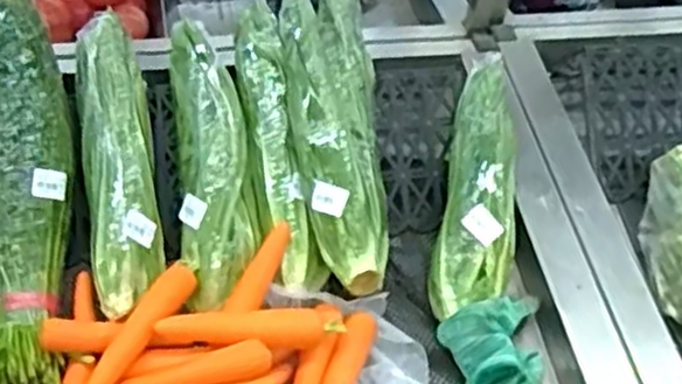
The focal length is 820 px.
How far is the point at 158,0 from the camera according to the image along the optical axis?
1287 millimetres

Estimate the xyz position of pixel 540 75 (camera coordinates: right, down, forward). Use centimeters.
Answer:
(27.8, -16.6, 119.1)

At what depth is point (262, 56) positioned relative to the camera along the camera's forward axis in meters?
1.00

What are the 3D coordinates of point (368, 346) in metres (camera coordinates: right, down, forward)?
(0.028, 0.168, 0.906)

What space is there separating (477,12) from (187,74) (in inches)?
18.21

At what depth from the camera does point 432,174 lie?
1.08m

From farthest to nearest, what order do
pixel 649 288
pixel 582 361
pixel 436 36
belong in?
pixel 436 36 → pixel 649 288 → pixel 582 361

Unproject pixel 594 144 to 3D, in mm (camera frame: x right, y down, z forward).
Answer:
(343, -66, 1157)

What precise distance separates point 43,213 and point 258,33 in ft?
1.11

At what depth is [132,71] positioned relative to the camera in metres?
0.95

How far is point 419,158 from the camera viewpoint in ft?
3.62

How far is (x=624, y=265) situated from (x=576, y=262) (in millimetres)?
73

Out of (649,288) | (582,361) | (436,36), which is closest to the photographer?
(582,361)

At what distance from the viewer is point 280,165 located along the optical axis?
0.95 meters

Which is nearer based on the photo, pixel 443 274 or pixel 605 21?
pixel 443 274

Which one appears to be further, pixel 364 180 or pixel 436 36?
pixel 436 36

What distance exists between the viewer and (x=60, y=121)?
3.010 feet

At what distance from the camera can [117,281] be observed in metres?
0.88

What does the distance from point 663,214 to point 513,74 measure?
0.27 m

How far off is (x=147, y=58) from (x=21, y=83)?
0.862ft

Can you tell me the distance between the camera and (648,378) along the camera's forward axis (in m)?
0.86

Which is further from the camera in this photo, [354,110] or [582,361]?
[354,110]

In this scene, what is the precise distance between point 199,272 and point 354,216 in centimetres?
18.0
